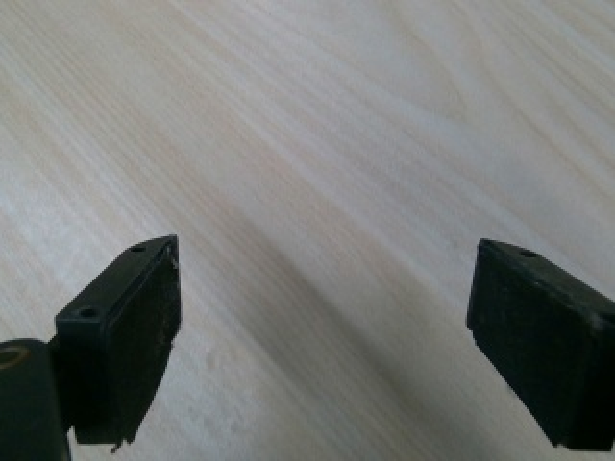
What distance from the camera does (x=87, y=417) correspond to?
64 mm

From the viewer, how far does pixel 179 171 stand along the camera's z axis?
13.7cm

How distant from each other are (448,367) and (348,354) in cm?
3.0

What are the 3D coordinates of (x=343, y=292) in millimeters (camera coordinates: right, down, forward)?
(11, 19, 131)

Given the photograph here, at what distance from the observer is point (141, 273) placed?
0.075m

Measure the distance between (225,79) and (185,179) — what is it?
0.122 ft

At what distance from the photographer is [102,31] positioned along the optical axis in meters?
0.144

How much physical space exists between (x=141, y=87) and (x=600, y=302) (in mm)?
141

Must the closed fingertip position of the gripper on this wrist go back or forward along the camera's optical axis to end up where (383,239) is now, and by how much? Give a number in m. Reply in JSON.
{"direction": "forward", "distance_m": 0.020}

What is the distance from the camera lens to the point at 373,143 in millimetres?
138

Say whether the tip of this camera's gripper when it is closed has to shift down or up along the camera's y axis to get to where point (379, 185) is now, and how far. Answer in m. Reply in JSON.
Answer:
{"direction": "up", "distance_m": 0.021}

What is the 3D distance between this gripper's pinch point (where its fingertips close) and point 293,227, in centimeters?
2.4

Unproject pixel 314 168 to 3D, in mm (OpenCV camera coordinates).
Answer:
(2, -20, 137)

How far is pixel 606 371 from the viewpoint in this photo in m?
0.066

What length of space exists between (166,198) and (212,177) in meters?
0.017

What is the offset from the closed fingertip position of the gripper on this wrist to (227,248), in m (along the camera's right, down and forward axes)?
(-0.028, -0.001, 0.021)

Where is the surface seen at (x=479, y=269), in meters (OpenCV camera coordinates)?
(0.037, 0.008, 0.092)

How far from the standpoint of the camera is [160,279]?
81 millimetres

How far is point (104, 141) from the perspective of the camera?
13.9cm

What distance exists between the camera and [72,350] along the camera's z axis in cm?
6.1

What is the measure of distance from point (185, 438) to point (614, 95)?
174 millimetres

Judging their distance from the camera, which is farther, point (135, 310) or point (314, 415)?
point (314, 415)

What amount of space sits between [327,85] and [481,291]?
0.277 ft

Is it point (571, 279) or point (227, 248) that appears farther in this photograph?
point (227, 248)
